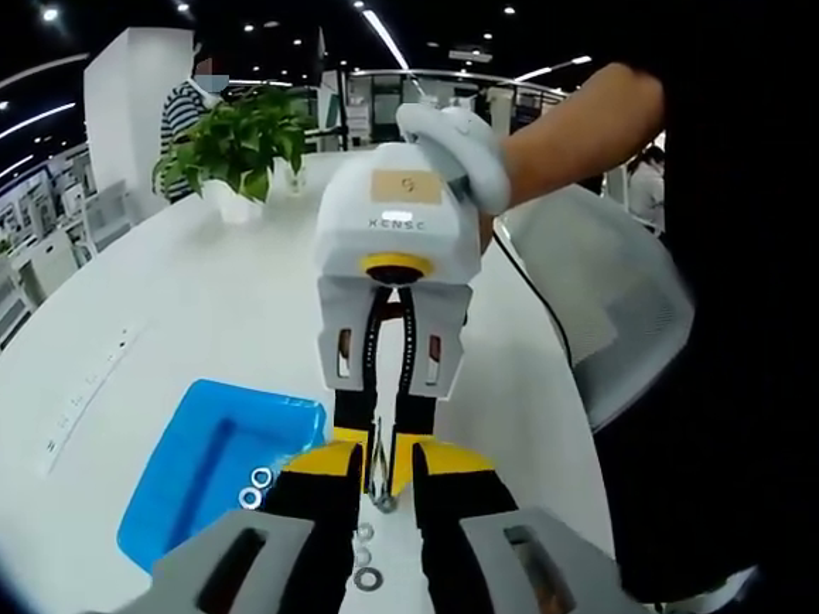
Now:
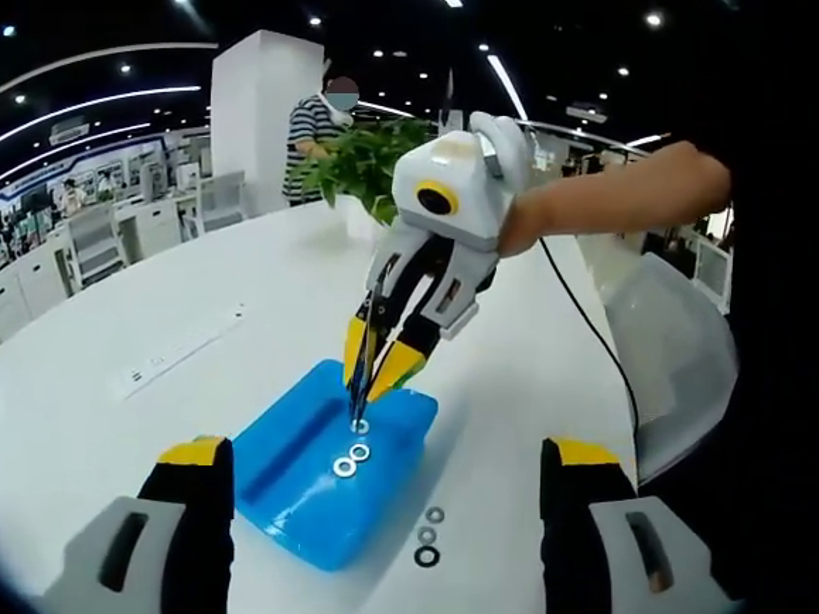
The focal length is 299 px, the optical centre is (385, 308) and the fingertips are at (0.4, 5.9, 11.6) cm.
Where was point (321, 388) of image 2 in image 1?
[203, 414]
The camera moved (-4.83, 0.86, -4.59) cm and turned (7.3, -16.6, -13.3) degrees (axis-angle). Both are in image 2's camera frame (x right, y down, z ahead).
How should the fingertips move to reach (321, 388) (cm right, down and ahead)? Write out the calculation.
In image 1: (203, 414)
Lens distortion: too large to triangulate
Estimated depth ≈ 28.5 cm
Right of the camera ≈ -6.3 cm
Down from the camera ≈ 8.0 cm
From the fingertips = (right, down, depth) - fingertips = (-6.3, 8.0, 28.5) - (0.4, 5.9, 11.6) = (-6.7, 2.1, 16.9) cm
Between the fingers? no
